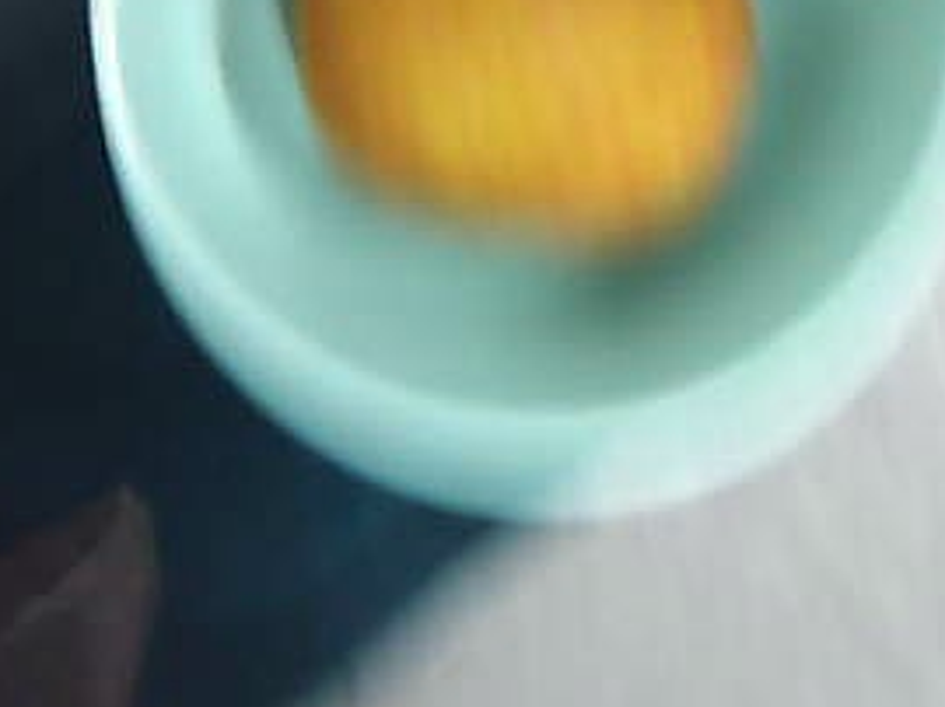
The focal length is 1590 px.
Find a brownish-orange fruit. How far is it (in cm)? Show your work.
Pixel: (526, 26)
Edge pixels: (299, 35), (750, 35)
Size in the image = 750 - 299 = 451 px
Actual size: about 6.7 cm
Depth = focal length * actual size / size in the image = 1590 * 6.7 / 451 = 23.6 cm
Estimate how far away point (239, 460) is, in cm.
26.2
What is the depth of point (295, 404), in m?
0.263
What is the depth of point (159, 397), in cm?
26.1
